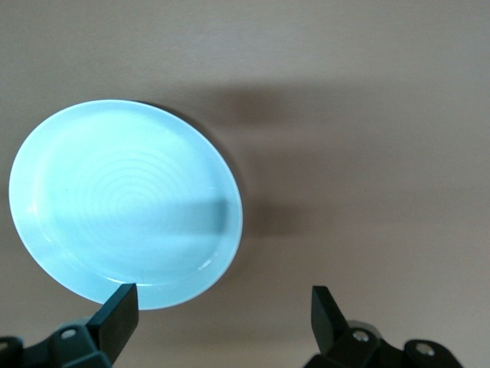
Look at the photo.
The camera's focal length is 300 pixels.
Q: If the end effector wanted to touch the plate at <123, 195>, how should it shift along each of its own axes?
A: 3.7 in left; 1.6 in up; 3.7 in forward
